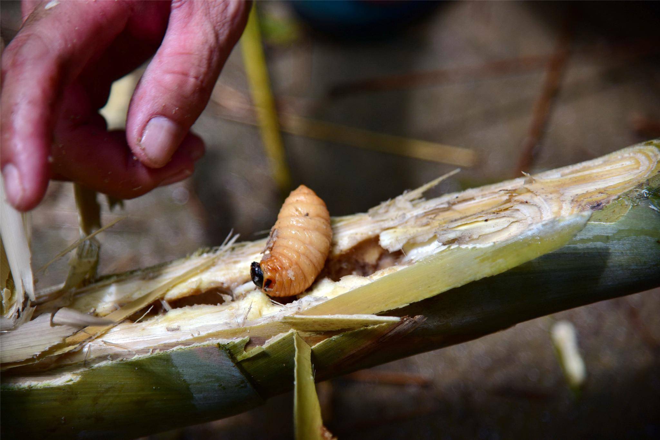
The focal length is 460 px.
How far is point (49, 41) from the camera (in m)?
0.129
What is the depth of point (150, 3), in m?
0.170
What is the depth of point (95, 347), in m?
0.134
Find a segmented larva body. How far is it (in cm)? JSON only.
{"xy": [295, 245], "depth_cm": 13.5}
